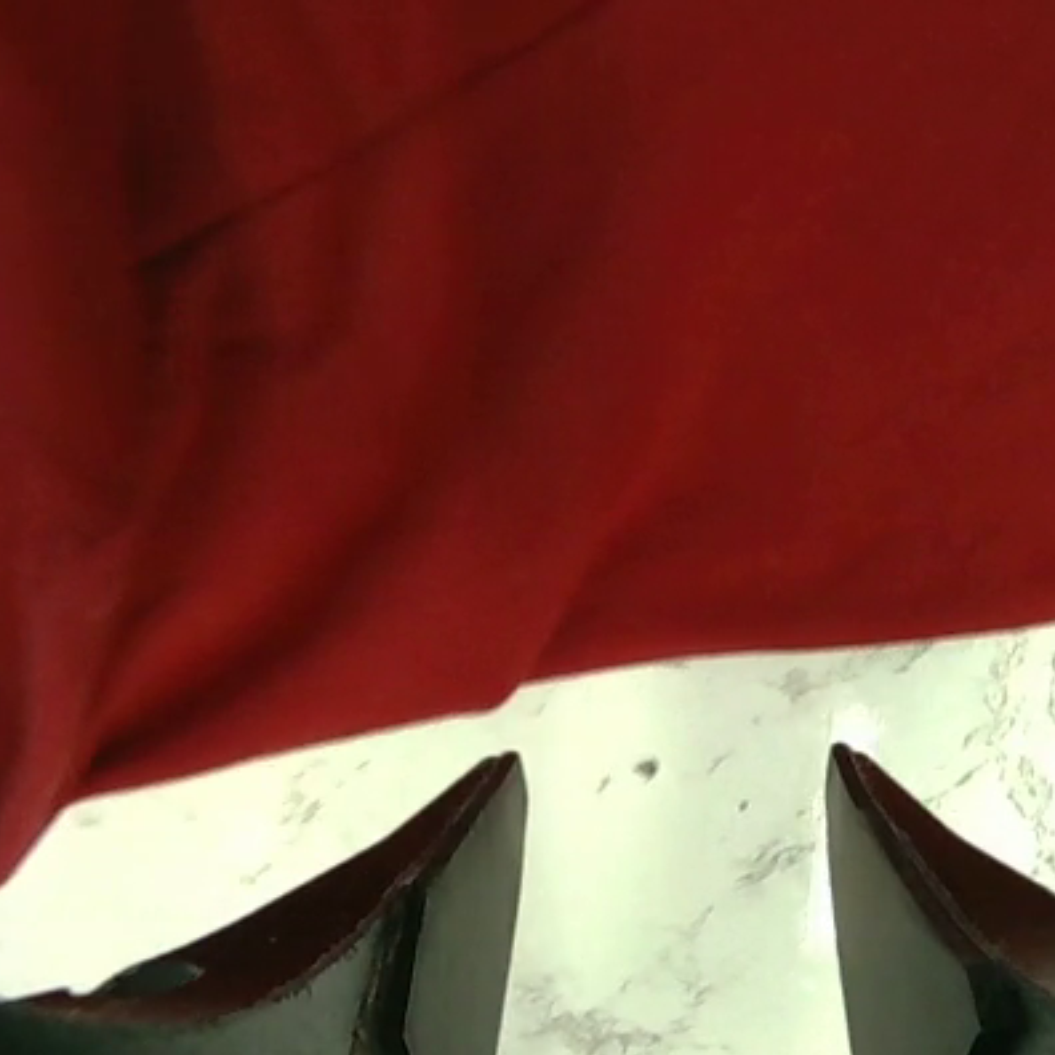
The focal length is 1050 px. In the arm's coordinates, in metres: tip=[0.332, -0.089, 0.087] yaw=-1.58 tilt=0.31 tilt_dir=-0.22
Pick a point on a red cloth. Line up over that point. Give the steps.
Red cloth: pixel (307, 371)
Spot straight below the gripper: (649, 549)
Offset right in the picture ~ -0.059 m
Offset up in the picture ~ 0.038 m
Picture right, in the arm's axes = (cos(yaw), sin(yaw)) = (cos(-1.58), sin(-1.58)) = (-0.009, -1.000)
Picture up, in the arm's axes = (-sin(yaw), cos(yaw)) = (1.000, -0.009)
Move = offset right * picture right + offset up * picture up = -0.059 * (-0.009, -1.000) + 0.038 * (1.000, -0.009) = (0.039, 0.059) m
New position = tip + move = (0.332, -0.089) + (0.039, 0.059) = (0.371, -0.030) m
Length of the move = sqrt(0.039**2 + 0.059**2) = 0.071 m
Lined up before the move (within 0.02 m)? 0.071 >= 0.02, so no
